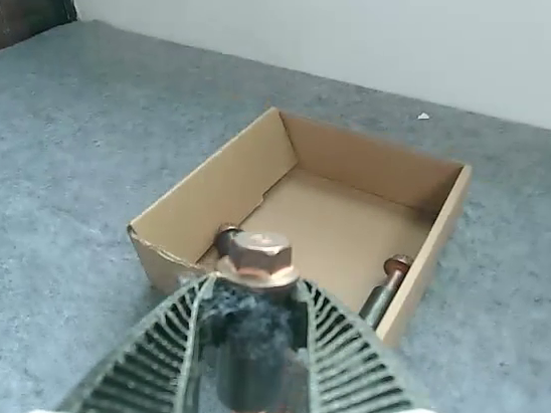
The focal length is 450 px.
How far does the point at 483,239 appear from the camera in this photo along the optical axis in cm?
30.3

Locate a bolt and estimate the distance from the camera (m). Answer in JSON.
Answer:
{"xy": [255, 257], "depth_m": 0.105}

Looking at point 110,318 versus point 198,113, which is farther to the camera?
point 198,113

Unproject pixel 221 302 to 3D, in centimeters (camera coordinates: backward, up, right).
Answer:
(-10.8, -2.3, -1.3)

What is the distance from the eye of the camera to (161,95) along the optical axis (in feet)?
1.596

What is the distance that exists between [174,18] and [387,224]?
413 millimetres

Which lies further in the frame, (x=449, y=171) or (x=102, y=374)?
(x=449, y=171)

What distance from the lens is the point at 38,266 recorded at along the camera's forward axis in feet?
1.014

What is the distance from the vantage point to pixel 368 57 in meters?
0.451

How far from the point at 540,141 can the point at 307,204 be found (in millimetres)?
213

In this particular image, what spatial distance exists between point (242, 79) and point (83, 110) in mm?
170

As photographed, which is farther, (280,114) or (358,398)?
(280,114)

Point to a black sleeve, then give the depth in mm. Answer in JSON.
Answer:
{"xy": [247, 360], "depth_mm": 106}

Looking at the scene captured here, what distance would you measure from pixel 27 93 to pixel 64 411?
0.518 meters

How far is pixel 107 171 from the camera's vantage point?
388 millimetres

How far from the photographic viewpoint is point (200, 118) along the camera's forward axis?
1.463 ft

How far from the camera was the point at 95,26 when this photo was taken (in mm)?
660

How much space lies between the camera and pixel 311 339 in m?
0.099

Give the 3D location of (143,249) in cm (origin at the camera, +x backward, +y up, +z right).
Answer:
(-25.8, -2.4, -7.5)

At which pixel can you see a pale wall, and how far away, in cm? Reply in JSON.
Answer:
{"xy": [351, 19], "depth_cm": 43.7}
